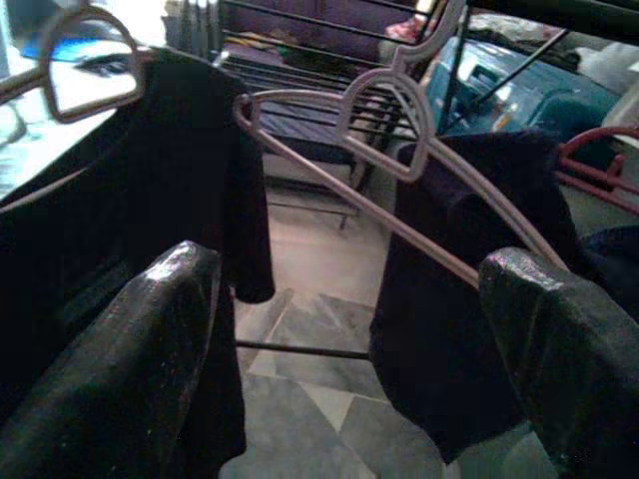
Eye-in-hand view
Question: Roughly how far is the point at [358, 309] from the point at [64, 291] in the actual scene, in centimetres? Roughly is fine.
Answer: approximately 92 centimetres

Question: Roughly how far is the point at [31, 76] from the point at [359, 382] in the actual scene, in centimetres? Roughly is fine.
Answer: approximately 88 centimetres

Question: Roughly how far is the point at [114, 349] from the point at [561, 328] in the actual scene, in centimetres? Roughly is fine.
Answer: approximately 7 centimetres

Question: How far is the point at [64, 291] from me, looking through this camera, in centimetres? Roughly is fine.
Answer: approximately 27 centimetres

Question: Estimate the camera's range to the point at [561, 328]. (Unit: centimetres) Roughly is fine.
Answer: approximately 7 centimetres

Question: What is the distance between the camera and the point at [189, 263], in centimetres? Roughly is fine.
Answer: approximately 8 centimetres

